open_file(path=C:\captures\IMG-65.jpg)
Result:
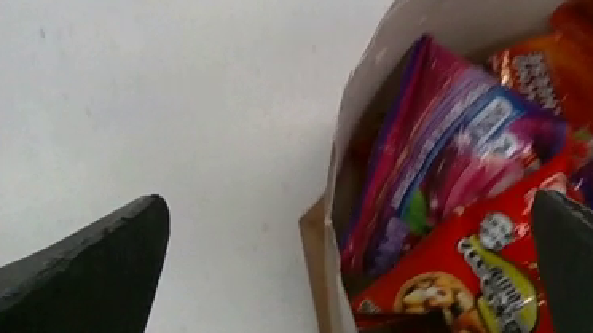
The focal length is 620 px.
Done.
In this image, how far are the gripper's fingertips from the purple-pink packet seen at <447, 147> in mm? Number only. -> 160
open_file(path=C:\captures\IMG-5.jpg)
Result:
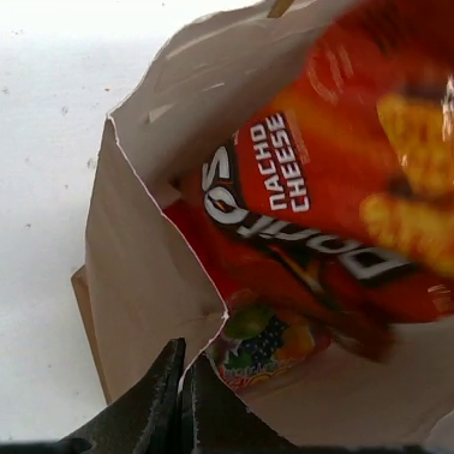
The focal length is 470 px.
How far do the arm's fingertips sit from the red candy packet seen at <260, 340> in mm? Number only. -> 173
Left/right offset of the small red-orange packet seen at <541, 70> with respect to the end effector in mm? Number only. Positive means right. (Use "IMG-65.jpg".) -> 90
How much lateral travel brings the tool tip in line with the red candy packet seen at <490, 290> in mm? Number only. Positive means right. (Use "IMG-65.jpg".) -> 52
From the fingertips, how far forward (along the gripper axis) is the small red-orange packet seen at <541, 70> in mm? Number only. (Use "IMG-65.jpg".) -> 145
